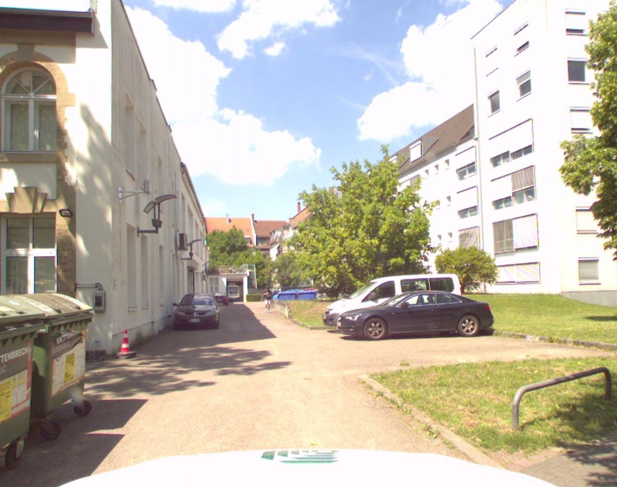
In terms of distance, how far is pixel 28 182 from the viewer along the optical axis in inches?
421

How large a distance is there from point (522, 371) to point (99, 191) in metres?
9.31

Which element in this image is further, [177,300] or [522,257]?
[522,257]

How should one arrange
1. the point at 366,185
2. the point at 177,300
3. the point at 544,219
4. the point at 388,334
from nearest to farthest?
1. the point at 388,334
2. the point at 177,300
3. the point at 366,185
4. the point at 544,219

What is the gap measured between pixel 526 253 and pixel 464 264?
4.74 m

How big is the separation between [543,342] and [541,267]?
811 inches

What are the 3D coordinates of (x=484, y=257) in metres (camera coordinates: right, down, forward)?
(11.15, 0.94, 30.60)

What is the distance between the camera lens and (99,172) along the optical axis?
35.5 feet

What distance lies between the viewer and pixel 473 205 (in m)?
37.2

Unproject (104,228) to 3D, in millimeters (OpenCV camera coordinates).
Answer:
(-4679, -336, 10716)

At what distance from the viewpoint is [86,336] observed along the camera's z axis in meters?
5.41

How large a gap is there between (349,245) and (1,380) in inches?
829

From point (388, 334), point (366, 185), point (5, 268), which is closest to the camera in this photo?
point (5, 268)

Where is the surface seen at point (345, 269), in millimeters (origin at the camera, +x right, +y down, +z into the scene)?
(2081, 1520, 27349)

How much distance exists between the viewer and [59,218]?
10.7 m

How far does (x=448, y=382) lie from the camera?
258 inches

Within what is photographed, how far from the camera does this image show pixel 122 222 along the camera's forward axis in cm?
1175

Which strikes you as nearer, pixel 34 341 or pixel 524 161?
pixel 34 341

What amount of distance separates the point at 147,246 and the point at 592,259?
26.3 m

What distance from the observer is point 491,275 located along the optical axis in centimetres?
3007

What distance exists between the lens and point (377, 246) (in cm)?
2339

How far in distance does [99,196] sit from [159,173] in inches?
310

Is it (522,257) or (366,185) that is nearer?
(366,185)
